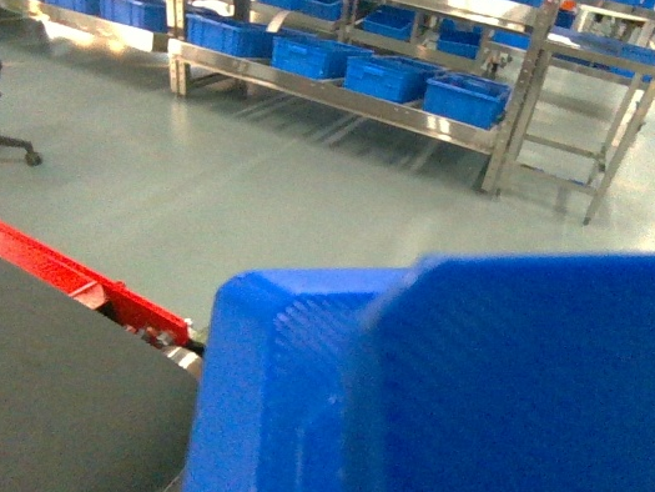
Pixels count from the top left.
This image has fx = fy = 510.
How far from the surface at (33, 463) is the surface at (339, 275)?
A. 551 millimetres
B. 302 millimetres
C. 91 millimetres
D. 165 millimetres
B.
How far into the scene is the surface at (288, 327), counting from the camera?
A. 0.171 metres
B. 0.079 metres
B.
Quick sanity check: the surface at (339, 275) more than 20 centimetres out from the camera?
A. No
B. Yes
A.
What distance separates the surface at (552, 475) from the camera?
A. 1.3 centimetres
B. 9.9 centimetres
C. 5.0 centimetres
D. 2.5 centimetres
C.
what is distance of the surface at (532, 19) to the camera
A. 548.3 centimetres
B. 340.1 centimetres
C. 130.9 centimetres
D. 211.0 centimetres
D.
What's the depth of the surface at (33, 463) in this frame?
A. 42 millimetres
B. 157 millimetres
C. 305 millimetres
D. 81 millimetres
C.
